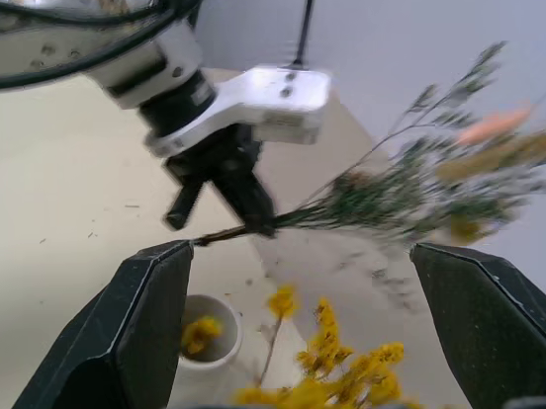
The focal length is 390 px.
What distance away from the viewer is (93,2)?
186 millimetres

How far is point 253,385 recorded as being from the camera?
0.372m

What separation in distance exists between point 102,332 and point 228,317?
0.225m

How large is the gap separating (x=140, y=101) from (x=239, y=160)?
74 millimetres

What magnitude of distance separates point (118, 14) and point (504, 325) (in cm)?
20.2

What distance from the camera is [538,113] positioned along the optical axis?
0.582 meters

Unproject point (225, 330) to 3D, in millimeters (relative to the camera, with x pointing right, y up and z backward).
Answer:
(-34, -91, -279)

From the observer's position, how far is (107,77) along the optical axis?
0.708ft

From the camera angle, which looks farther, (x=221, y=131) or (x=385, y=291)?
(x=385, y=291)

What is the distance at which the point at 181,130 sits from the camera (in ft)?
0.798

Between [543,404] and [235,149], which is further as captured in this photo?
[235,149]

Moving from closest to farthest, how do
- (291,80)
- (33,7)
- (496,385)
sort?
(496,385) < (33,7) < (291,80)

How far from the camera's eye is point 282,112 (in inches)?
9.35

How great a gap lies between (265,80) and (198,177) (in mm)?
83

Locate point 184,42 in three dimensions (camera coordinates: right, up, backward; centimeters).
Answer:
(-5.0, 9.1, -22.3)

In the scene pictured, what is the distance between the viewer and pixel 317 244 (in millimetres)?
547

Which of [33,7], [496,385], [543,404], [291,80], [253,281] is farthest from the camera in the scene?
[253,281]

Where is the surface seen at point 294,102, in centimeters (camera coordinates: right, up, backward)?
(1.3, 6.1, -23.6)

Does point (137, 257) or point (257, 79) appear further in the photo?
point (257, 79)

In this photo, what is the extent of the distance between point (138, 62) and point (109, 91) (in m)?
0.029

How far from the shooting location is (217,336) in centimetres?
27.8

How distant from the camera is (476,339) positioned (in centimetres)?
7.6
